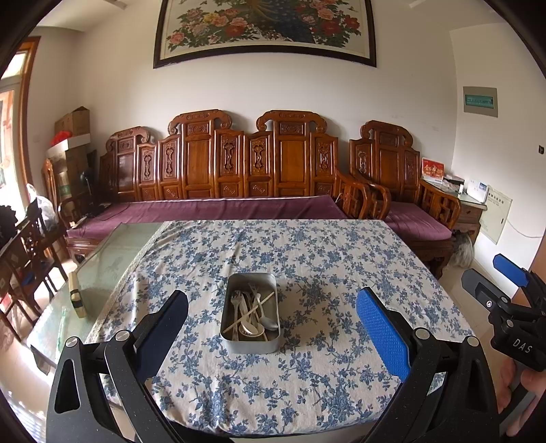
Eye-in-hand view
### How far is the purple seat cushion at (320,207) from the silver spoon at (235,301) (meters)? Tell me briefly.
About 1.008 meters.

